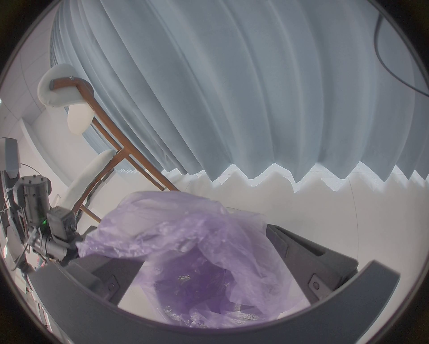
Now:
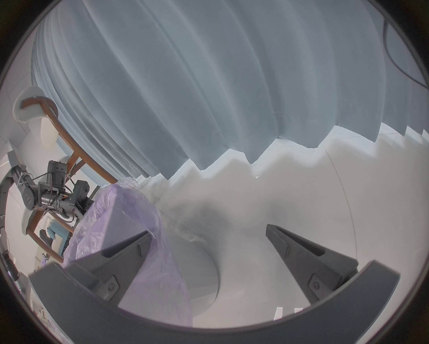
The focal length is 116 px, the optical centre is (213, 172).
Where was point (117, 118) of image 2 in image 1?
[177, 119]
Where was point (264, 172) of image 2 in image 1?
[304, 190]
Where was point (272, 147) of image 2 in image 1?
[310, 169]
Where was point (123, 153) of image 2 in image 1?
[165, 148]
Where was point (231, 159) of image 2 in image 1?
[274, 172]
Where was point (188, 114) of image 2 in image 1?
[255, 133]
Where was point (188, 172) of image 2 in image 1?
[229, 176]
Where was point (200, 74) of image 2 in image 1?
[277, 103]
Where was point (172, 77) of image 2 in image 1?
[250, 97]
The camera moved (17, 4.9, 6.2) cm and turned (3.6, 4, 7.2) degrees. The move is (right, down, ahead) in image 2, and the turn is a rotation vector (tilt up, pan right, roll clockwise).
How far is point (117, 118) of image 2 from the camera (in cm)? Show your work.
Same point in image 1: (177, 119)
Lens distortion: too large to triangulate
Depth by eye ≈ 31.8 cm
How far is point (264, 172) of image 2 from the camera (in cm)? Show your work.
Same point in image 1: (304, 190)
Lens distortion: too large to triangulate
Depth by eye ≈ 31.1 cm
